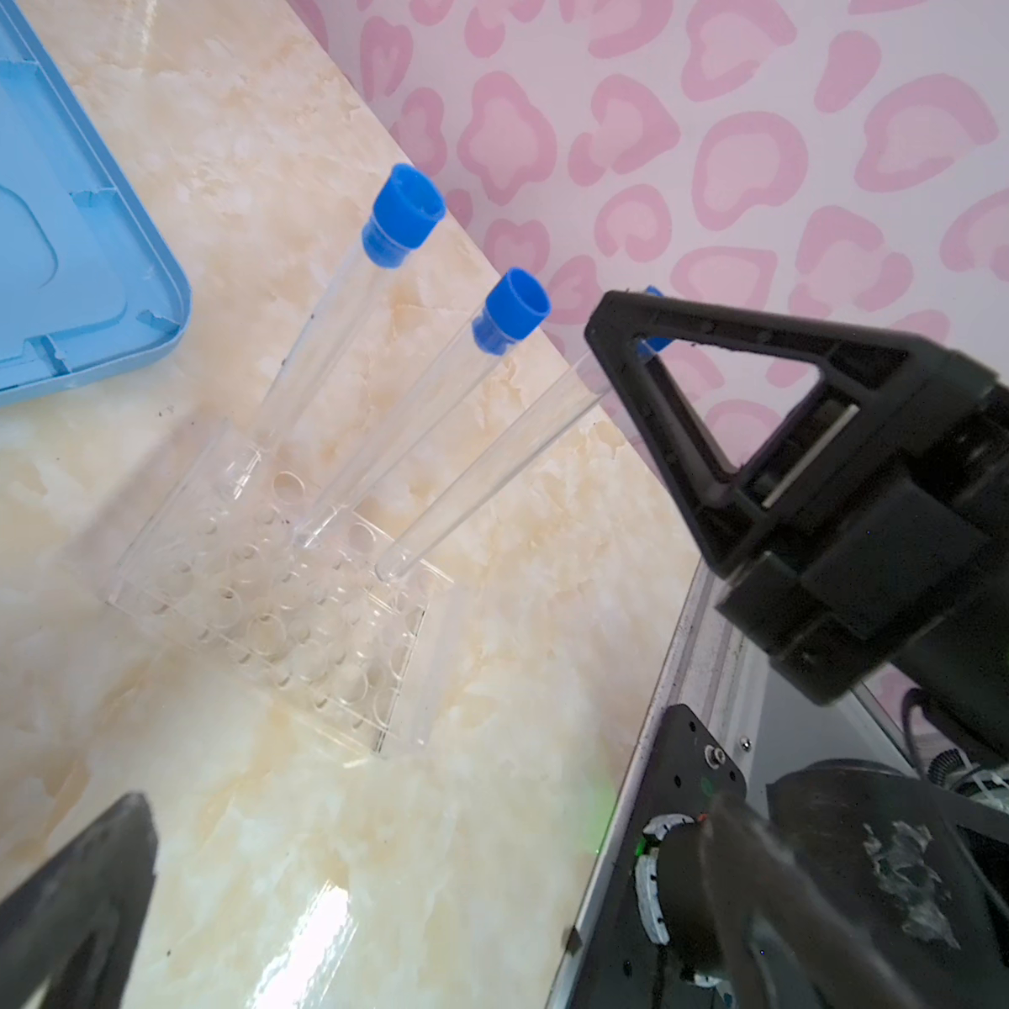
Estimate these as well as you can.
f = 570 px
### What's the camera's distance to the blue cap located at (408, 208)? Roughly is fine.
5in

